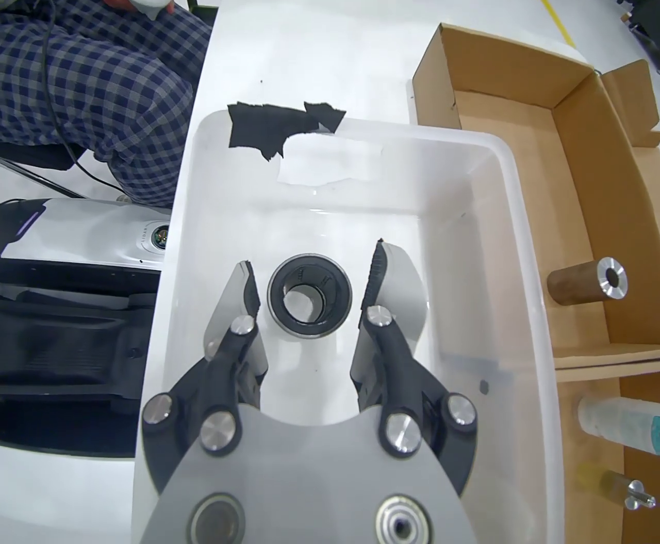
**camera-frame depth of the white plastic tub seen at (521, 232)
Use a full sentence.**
Relative to the camera, the white plastic tub seen at (521, 232) sits at a depth of 141 mm.

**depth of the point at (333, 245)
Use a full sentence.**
Relative to the camera, the point at (333, 245) sits at a depth of 232 mm.

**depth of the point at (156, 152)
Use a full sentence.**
Relative to the camera, the point at (156, 152) sits at a depth of 343 mm.

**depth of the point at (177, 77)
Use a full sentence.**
Relative to the camera, the point at (177, 77) sits at a depth of 313 mm.

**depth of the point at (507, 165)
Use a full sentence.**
Relative to the camera, the point at (507, 165) sits at a depth of 152 mm.

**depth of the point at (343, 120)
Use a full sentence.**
Relative to the camera, the point at (343, 120) sits at a depth of 145 mm.

